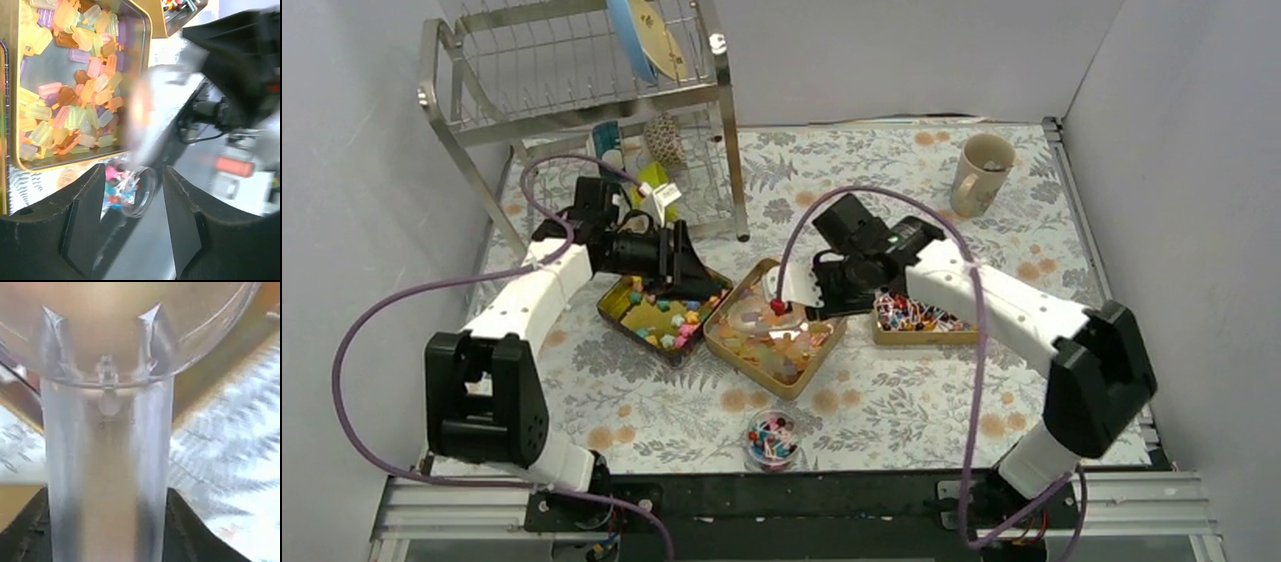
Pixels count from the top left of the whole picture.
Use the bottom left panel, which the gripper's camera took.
In camera coordinates, the spot at pixel 84,463 has a depth of 4.2 inches.
The depth at the spot at pixel 262,413 is 11.7 inches.
The depth at the spot at pixel 185,545 is 4.0 inches.
In this image, the depth of the spot at pixel 74,356 is roughly 3.6 inches.
The camera is separated from the spot at pixel 17,473 by 10.4 inches.
From the spot at pixel 262,413 to the spot at pixel 84,463 it is 8.1 inches.
The distance from the camera to the spot at pixel 57,309 is 3.4 inches.
The spot at pixel 61,420 lies at roughly 4.0 inches from the camera.
